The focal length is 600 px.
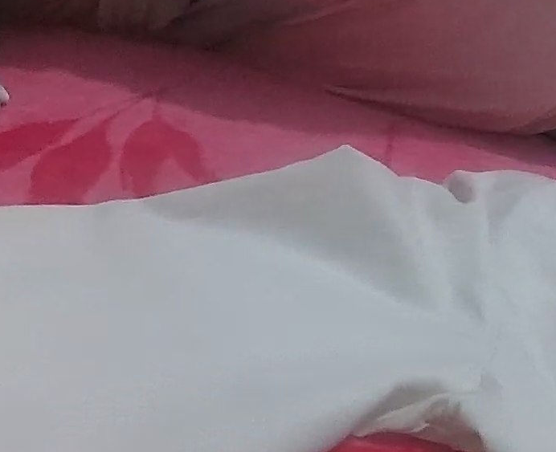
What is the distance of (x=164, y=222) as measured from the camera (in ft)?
0.767

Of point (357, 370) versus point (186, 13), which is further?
point (186, 13)

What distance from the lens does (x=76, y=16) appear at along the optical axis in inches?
16.22

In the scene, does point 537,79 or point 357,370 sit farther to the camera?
point 537,79

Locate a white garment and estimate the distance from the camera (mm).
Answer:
[224, 321], 192 mm

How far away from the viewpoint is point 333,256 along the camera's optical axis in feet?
0.769

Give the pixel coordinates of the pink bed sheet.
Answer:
(96,128)

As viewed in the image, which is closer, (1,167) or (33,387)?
(33,387)

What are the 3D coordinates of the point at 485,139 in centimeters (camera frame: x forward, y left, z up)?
(42.0, -14.7, 6.7)

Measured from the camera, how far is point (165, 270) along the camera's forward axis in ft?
0.686

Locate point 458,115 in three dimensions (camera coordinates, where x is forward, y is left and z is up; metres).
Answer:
(0.407, -0.122, 0.081)

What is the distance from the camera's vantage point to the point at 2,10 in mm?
374

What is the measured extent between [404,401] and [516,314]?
0.290 feet

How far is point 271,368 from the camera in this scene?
0.175m

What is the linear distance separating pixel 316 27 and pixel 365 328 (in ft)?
0.807

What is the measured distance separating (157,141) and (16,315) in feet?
0.473

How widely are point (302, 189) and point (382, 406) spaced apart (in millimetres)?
102

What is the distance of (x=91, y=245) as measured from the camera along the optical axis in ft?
0.696

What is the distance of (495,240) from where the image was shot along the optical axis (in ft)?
0.897
